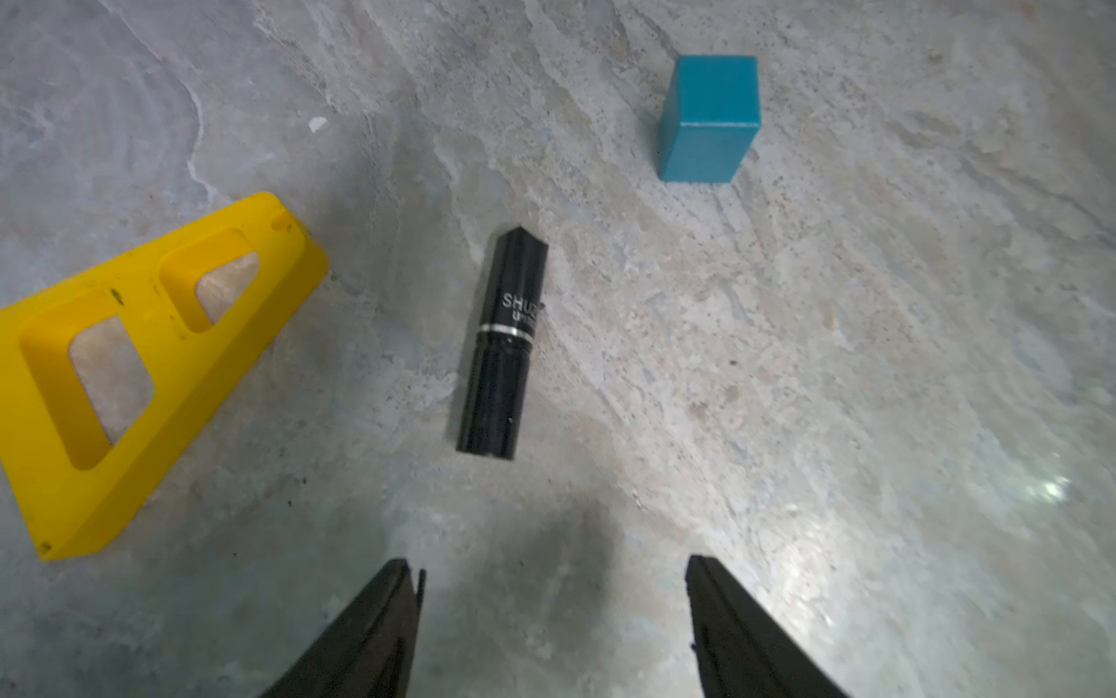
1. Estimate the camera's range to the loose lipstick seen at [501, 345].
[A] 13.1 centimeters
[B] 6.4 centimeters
[A] 13.1 centimeters
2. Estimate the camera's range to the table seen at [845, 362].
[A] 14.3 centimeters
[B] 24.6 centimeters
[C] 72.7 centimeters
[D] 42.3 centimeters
[A] 14.3 centimeters
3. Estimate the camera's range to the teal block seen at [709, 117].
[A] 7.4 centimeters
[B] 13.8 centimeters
[B] 13.8 centimeters
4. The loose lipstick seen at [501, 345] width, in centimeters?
2.0 centimeters
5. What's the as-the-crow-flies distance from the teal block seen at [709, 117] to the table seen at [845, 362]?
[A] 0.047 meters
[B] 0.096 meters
[B] 0.096 meters
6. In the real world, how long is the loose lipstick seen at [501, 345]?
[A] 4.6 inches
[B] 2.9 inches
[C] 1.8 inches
[B] 2.9 inches
